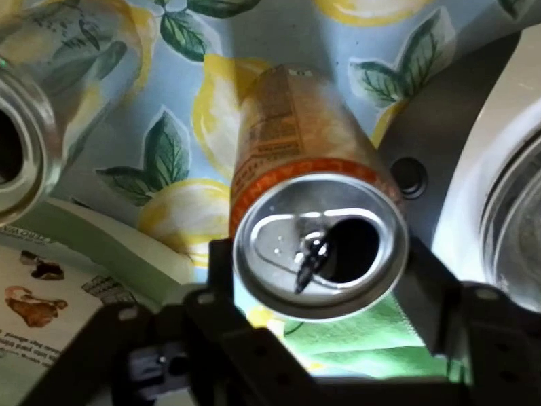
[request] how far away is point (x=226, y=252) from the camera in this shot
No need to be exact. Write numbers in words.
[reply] Fifteen centimetres.
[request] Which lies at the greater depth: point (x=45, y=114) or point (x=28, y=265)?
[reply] Point (x=28, y=265).
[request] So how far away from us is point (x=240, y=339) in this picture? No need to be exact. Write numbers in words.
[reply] Ten centimetres.
